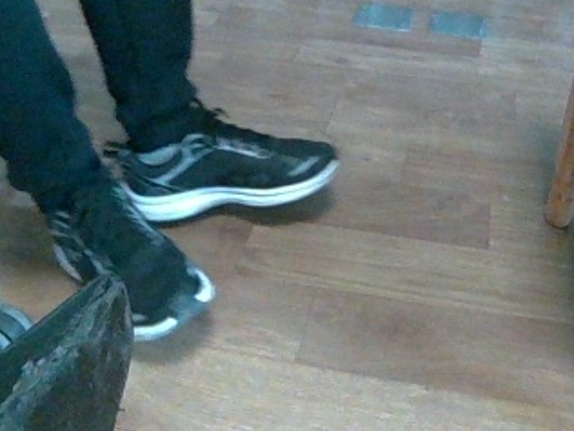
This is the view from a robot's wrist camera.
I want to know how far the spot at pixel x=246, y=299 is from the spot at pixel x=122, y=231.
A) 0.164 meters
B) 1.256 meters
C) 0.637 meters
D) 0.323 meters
A)
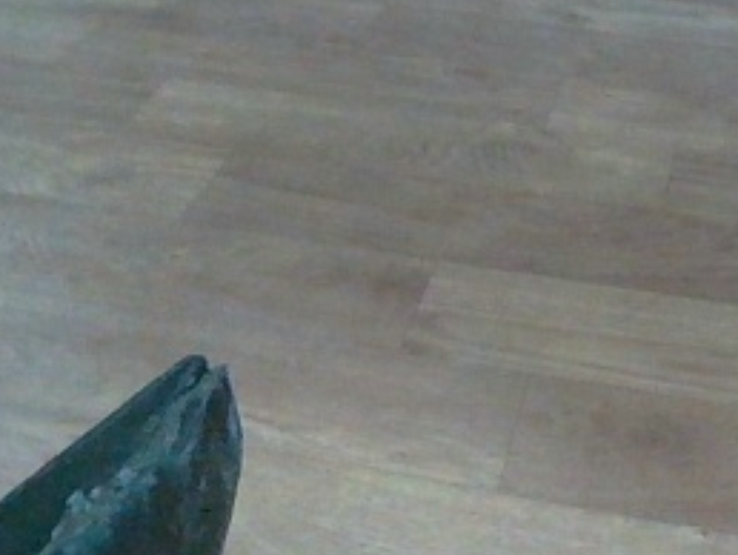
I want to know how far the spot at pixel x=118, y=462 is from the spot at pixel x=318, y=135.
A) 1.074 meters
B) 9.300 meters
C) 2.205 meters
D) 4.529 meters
A)
